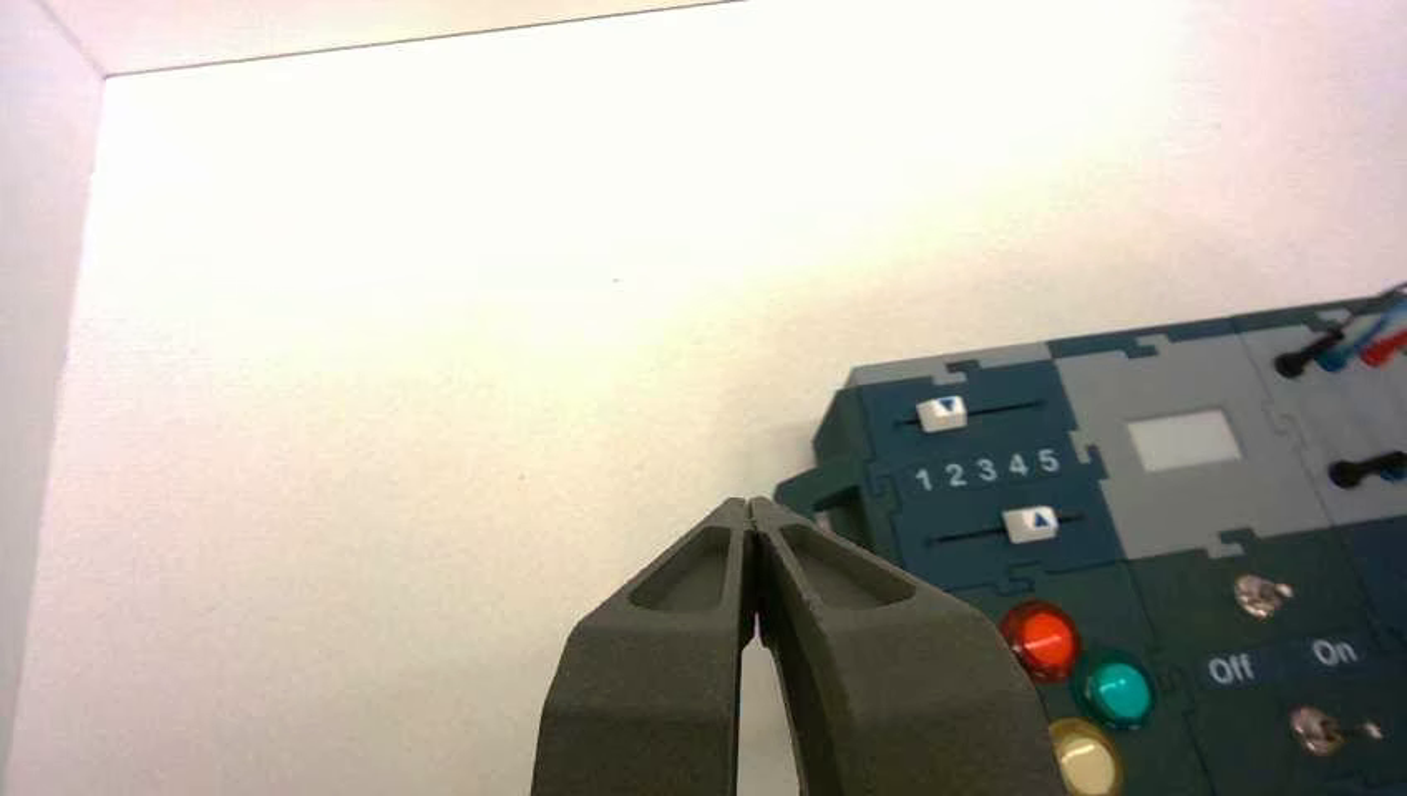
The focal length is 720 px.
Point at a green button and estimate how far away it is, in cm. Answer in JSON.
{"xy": [1115, 692], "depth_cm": 28.2}
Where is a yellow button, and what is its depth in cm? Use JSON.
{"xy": [1085, 758], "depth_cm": 27.6}
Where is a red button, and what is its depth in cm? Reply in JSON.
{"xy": [1044, 639], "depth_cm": 29.0}
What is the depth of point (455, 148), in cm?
49.6
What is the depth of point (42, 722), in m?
0.357
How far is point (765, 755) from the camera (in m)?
0.355
